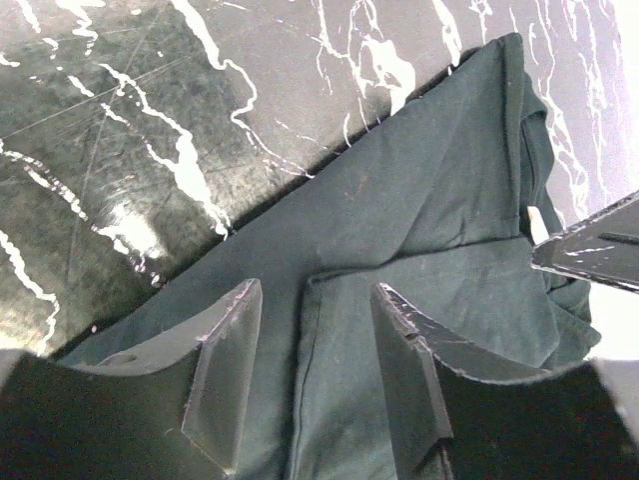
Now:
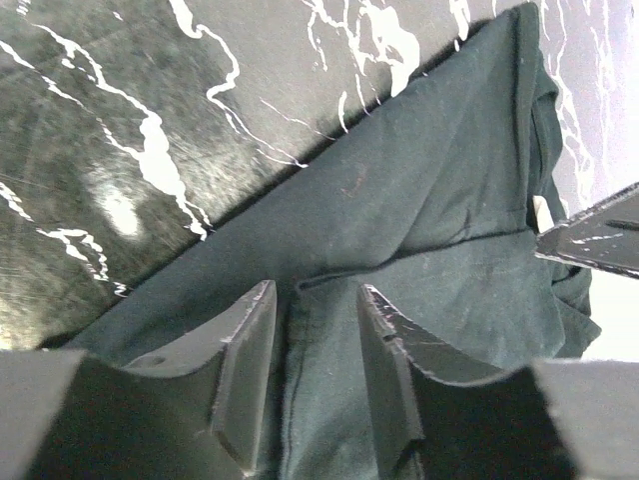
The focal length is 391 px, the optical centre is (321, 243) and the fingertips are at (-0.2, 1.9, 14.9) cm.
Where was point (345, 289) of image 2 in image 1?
[351, 285]
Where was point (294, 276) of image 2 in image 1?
[303, 270]
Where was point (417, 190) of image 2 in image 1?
[414, 198]
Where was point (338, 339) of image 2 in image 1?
[345, 330]
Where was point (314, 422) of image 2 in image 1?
[322, 405]
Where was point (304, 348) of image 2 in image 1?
[314, 336]
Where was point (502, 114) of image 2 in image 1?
[493, 131]
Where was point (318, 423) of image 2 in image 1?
[325, 406]
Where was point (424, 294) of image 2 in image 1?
[423, 293]
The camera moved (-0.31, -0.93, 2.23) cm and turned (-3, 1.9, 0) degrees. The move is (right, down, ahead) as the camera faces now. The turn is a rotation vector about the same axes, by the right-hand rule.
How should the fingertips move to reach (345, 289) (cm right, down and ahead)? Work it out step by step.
Match in image 1: (351, 285)
Lens distortion: small
Corrected for the turn = (351, 285) rotated by (3, -1.9, 0) degrees = (338, 264)
Shift in y = 264 - 289 = -25 px
Pixels from centre = 264 - 243 = 21 px
Depth = (focal length * move down - pixels from centre * move ahead) / shift = (391 * (-0.93) - 21 * 2.23) / (-25) = (-363.63 - 46.83) / (-25) = -410.46 / (-25) = 16.4 cm
Right of the camera = (x - centre x) * depth / focal length = (345 - 321) * 16.4 / 391 = 1.0 cm
Down from the camera = (y - centre y) * depth / focal length = (289 - 243) * 16.4 / 391 = 1.9 cm
From the fingertips = (right, down, depth) - fingertips = (1.0, 1.9, 16.4) - (-0.2, 1.9, 14.9) = (1.2, 0.0, 1.5) cm
Between the fingers? maybe
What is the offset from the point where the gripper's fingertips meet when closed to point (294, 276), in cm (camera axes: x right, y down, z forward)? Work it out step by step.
Match in image 1: (303, 270)
Lens distortion: small
Corrected for the turn = (303, 270) rotated by (3, -1.9, 0) degrees = (290, 250)
Shift in y = 250 - 276 = -26 px
Pixels from centre = 250 - 243 = 7 px
Depth = (focal length * move down - pixels from centre * move ahead) / shift = (391 * (-0.93) - 7 * 2.23) / (-26) = (-363.63 - 15.61) / (-26) = -379.24 / (-26) = 14.6 cm
Right of the camera = (x - centre x) * depth / focal length = (294 - 321) * 14.6 / 391 = -1.0 cm
Down from the camera = (y - centre y) * depth / focal length = (276 - 243) * 14.6 / 391 = 1.2 cm
From the fingertips = (right, down, depth) - fingertips = (-1.0, 1.2, 14.6) - (-0.2, 1.9, 14.9) = (-0.8, -0.7, -0.3) cm
Between the fingers? yes
